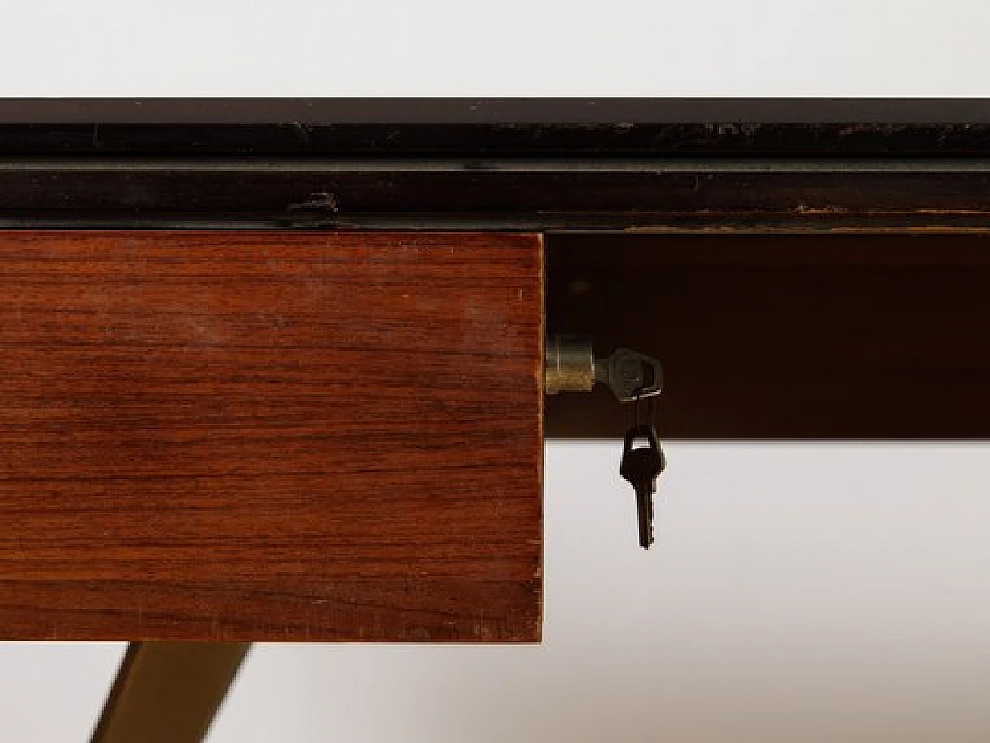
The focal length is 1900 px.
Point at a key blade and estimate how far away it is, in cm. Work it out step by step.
Location: (646, 516)
Edges: (644, 489), (646, 548)
Size in pixels = √((646 − 644)² + (548 − 489)²) = 59 px
Physical size ≈ 2.3 cm
Distance = focal length × physical size / size in pixels = 1900 × 2.3 / 59 = 74.1 cm
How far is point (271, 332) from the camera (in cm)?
67.1
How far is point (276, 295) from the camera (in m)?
0.669
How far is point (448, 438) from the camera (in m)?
0.674
